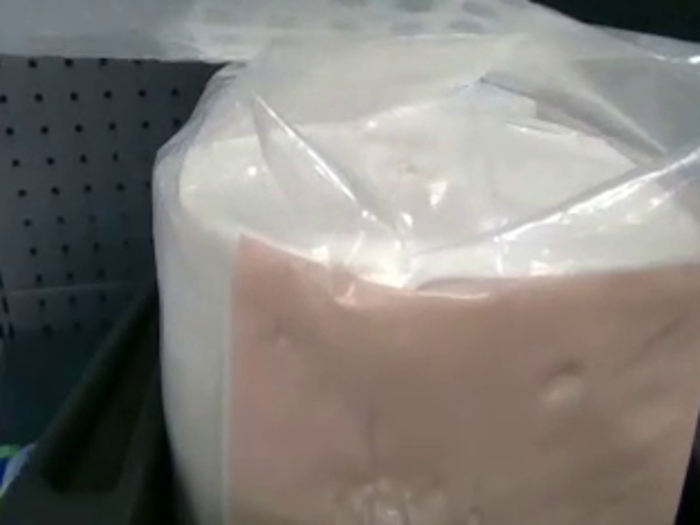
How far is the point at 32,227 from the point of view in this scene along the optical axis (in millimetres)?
590

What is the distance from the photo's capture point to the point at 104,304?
634 mm

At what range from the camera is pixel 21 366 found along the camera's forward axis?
581 millimetres

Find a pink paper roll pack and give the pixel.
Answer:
[447, 445]

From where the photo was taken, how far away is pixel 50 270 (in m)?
0.609

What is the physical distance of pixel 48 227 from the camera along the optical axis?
1.946ft

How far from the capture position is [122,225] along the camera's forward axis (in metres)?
0.608

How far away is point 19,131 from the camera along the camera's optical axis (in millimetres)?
555

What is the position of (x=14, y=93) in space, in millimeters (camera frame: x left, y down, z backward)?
(244, -123, -541)

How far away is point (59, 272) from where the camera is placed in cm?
61.2
